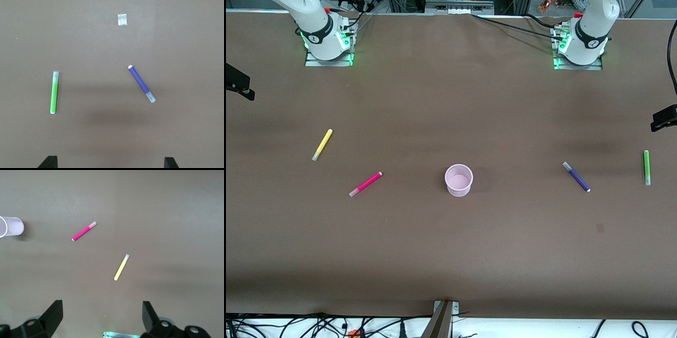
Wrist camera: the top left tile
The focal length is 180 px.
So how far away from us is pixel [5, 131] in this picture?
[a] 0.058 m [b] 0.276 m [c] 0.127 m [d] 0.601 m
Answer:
d
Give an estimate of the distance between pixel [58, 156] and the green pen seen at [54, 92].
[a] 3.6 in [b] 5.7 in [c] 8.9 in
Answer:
c
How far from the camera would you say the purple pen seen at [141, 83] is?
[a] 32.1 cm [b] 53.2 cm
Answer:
b
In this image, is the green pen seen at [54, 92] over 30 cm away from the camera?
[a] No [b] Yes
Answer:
b
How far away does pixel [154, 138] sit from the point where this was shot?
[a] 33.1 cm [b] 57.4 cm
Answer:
b
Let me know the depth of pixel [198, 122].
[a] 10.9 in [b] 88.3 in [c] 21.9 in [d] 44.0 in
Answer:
c
